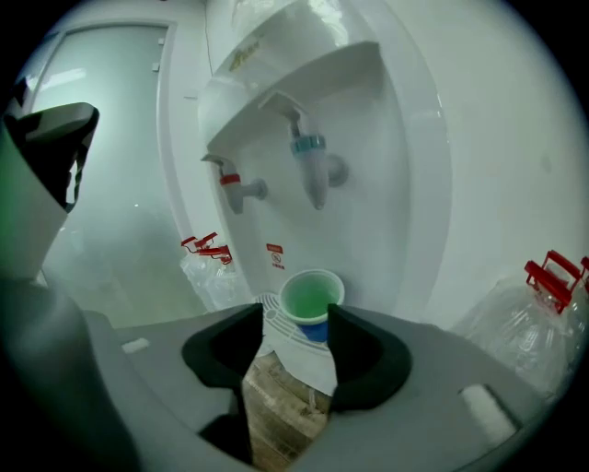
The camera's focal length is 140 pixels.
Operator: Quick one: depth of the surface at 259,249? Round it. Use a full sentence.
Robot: From where the picture was taken, the surface at 259,249 is about 24cm away.
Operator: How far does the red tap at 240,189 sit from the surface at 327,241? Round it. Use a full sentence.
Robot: A string stretched from the surface at 327,241 to the red tap at 240,189 would measure 12cm.
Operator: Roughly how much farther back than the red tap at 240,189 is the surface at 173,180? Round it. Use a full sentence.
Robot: Depth-wise, the surface at 173,180 exceeds the red tap at 240,189 by 47cm.
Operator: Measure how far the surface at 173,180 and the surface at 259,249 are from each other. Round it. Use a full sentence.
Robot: The 3D distance between the surface at 173,180 and the surface at 259,249 comes to 82cm.
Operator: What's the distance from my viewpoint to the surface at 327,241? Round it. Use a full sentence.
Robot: The camera is separated from the surface at 327,241 by 16cm.
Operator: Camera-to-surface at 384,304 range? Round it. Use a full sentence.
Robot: Seen from the camera, the surface at 384,304 lies at a depth of 14cm.
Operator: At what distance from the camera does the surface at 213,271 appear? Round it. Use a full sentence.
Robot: In this image, the depth of the surface at 213,271 is roughly 46cm.
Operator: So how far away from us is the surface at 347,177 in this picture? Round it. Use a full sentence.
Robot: In camera coordinates, the surface at 347,177 has a depth of 12cm.
